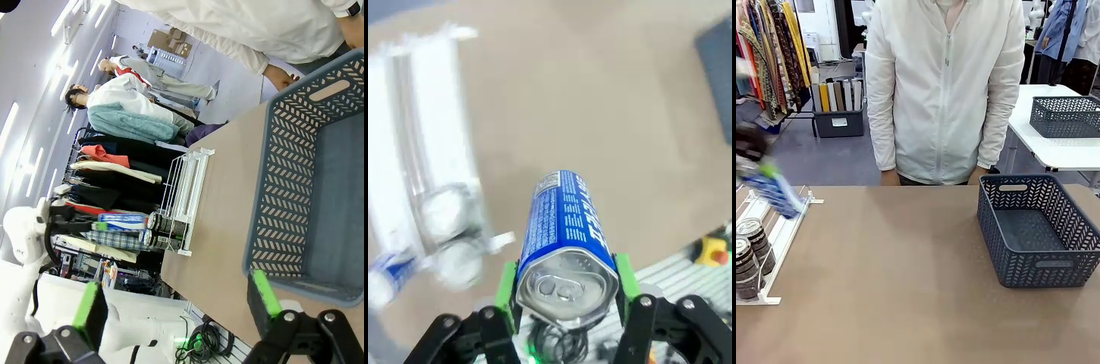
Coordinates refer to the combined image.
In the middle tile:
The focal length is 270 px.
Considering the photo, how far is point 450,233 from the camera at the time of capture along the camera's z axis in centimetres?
27.9

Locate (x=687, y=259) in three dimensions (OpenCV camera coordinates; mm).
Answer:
(377, 210, 671)

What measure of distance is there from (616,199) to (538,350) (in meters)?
0.397

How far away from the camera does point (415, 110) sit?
40.3 centimetres

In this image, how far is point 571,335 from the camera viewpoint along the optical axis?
0.578 m

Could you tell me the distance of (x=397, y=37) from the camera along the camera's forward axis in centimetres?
39.2

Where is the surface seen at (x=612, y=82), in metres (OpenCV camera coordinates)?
(0.114, -0.185, 0.474)

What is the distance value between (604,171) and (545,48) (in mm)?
244

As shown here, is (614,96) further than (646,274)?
No

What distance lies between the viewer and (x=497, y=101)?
0.433m

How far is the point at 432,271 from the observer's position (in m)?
0.412

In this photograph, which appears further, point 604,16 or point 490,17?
point 604,16

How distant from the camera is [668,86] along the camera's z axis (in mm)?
499

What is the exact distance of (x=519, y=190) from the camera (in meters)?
0.441

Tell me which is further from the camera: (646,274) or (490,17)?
(646,274)

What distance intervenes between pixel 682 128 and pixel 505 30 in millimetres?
389

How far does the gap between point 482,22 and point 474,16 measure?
21mm
